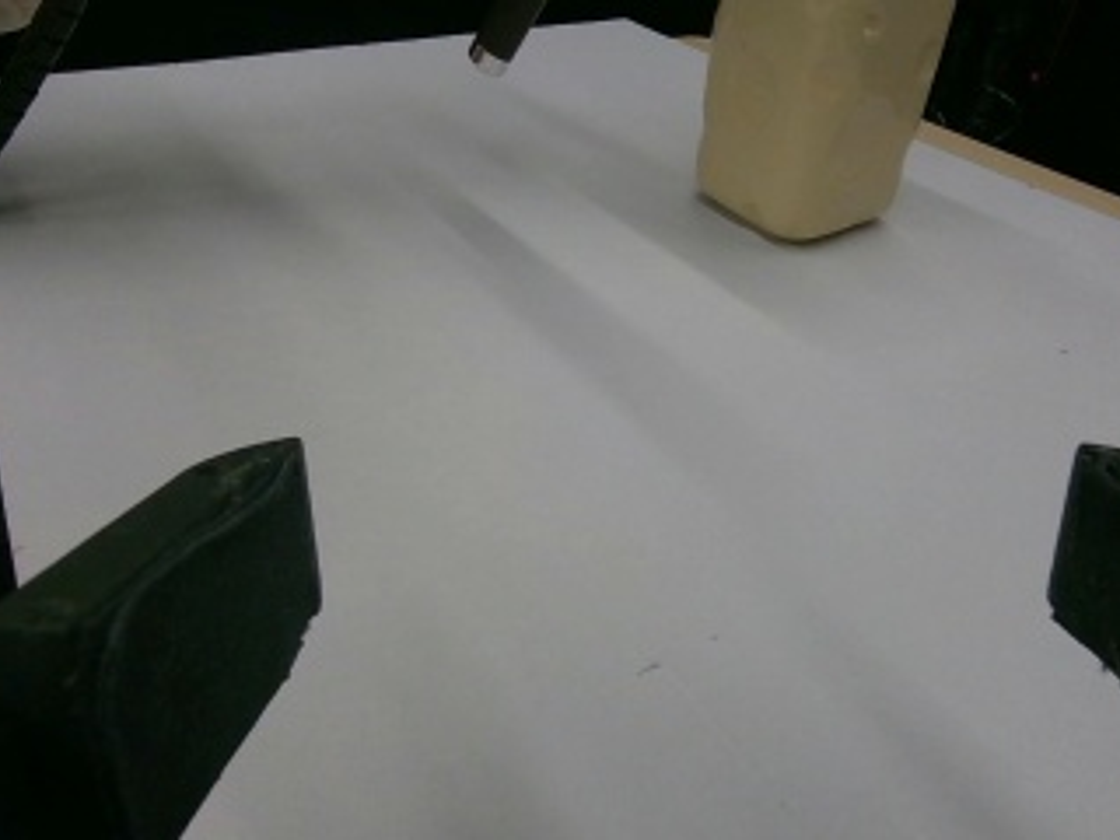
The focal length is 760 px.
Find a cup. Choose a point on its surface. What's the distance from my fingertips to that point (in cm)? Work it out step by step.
Where the fingertips would meet: at (678, 463), depth ≈ 11.2 cm
Cup: at (813, 113), depth ≈ 32.2 cm
Forward = object depth − fingertip depth = 32.2 − 11.2 = 21.0 cm
Right of the fingertips ≈ 7.4 cm
Down from the fingertips ≈ -13.6 cm
Total distance = √(forward² + right² + down²) = √(21.0² + 7.4² + (-13.6)²) = 26.1 cm
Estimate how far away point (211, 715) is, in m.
0.068
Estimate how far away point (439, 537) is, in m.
0.214
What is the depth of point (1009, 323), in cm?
32.2
